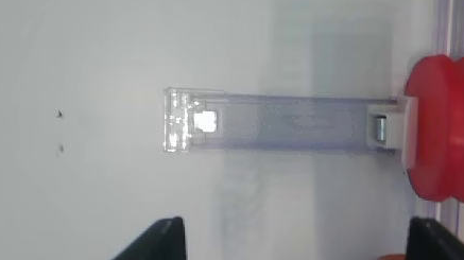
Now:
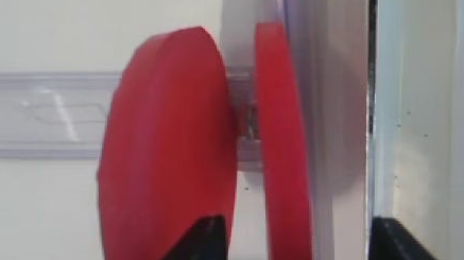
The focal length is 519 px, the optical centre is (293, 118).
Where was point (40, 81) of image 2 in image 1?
[297, 100]
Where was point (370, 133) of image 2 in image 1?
out of view
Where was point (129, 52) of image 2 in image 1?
[353, 85]
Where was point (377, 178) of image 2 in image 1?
out of view
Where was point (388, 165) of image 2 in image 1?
out of view
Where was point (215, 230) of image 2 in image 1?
on the gripper
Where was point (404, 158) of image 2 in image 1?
out of view
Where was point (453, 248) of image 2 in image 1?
out of view
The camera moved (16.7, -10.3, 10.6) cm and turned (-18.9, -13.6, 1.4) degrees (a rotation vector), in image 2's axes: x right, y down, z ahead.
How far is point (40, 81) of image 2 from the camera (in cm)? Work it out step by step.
Match in image 1: (297, 100)
Lens distortion: small
With the camera's turn undone = (297, 100) rotated by (18.9, 13.6, -1.4) degrees = (426, -86)
Shift in x = 426 - 40 = 386 px
Pixels from centre = 426 - 293 = 133 px
Depth = (focal length * move right - pixels from centre * move ahead) / shift = (519 * 16.7 - 133 * 10.6) / 386 = (8667.3 - 1409.8) / 386 = 7257.5 / 386 = 18.8 cm
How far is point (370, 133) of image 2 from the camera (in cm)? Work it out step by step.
Match in image 1: out of view, so can't triangulate
Depth by eye ~ 18.1 cm
